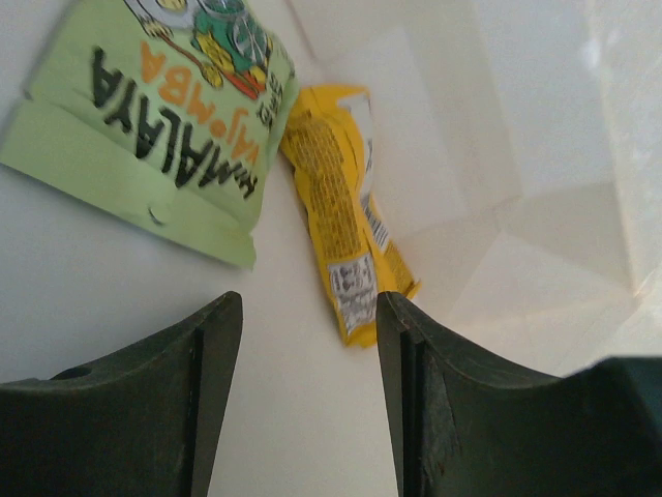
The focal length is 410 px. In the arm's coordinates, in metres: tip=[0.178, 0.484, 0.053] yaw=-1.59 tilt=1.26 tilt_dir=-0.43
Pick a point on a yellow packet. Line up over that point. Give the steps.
Yellow packet: at (339, 223)
Where the gripper would land: (252, 301)
Gap right in the image ≈ 0.029 m
Gap up in the image ≈ 0.036 m
Image right, in the arm's axes = (cos(yaw), sin(yaw)) = (cos(-1.59), sin(-1.59)) = (-0.019, -1.000)
Image up, in the arm's axes = (-sin(yaw), cos(yaw)) = (1.000, -0.019)
Move = gap right × image right + gap up × image up = 0.029 × (-0.019, -1.000) + 0.036 × (1.000, -0.019) = (0.035, -0.030) m
Target = tip + move = (0.178, 0.484) + (0.035, -0.030) = (0.213, 0.454) m
Distance to move = √(0.035² + (-0.030)²) = 0.046 m
Lined up before the move (within 0.02 m)? 0.046 ≥ 0.02, so no
